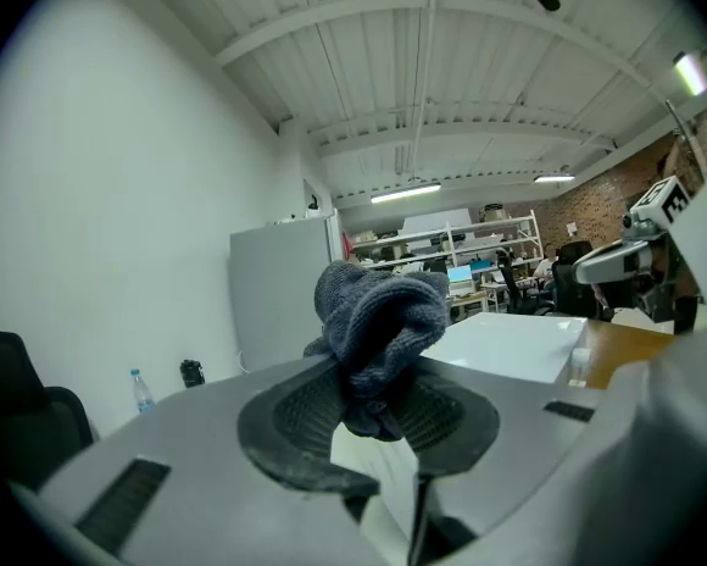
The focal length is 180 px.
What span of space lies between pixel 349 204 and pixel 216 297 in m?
3.198

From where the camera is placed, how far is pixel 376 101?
1343mm

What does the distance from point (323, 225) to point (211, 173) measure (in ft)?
2.354

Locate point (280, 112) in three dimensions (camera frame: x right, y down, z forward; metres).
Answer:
(-0.750, -1.665, 1.328)

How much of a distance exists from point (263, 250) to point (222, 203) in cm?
43.5

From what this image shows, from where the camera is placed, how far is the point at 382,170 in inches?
105.05

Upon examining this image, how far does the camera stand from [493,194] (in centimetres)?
305.5

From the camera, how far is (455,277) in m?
2.534

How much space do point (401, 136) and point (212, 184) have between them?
2.039 m

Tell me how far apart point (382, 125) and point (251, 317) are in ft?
7.607

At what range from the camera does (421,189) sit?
2582mm

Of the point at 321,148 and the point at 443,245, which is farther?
the point at 443,245

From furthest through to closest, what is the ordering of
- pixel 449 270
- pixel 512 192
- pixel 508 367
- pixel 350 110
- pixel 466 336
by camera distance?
1. pixel 512 192
2. pixel 449 270
3. pixel 350 110
4. pixel 466 336
5. pixel 508 367

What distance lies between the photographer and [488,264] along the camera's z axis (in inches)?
112.32

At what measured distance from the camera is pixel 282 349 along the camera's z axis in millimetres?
801

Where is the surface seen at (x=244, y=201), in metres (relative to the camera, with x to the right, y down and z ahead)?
(-0.715, -0.511, 1.033)

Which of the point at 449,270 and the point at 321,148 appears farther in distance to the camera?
the point at 449,270

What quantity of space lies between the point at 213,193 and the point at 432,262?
293.5cm

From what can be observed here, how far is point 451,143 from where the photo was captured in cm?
199.2

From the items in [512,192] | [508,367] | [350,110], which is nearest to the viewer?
[508,367]

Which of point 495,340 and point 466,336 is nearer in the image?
point 495,340

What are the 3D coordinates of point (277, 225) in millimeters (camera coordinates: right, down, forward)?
(-357, -265, 800)

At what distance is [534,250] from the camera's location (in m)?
2.693
